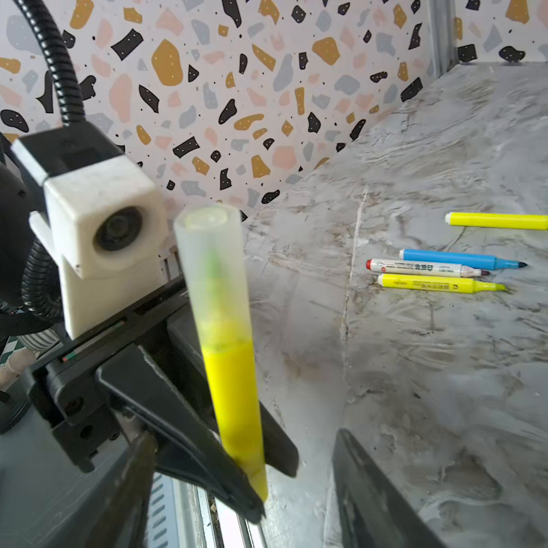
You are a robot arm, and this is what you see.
1. Right or left: which way to slide the gripper toward the blue pen @ x=480, y=261?
right
2. Along the approach direction, how far must the gripper still advance to reach the blue pen @ x=480, y=261? Roughly is fine.
0.24 m
3. do i go right to grab the yellow pen @ x=458, y=219?
yes
4. Say the depth of the yellow pen @ x=458, y=219. Roughly is fine.
0.39 m
